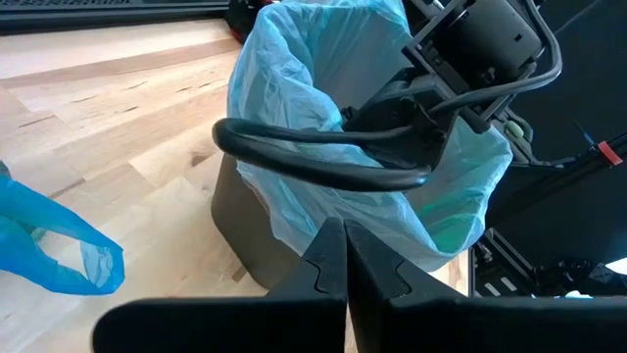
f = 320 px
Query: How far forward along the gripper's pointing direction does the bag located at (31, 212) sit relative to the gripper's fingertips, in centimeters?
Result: 7.6
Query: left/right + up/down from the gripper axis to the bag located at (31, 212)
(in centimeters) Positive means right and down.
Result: (-18.4, 2.9)
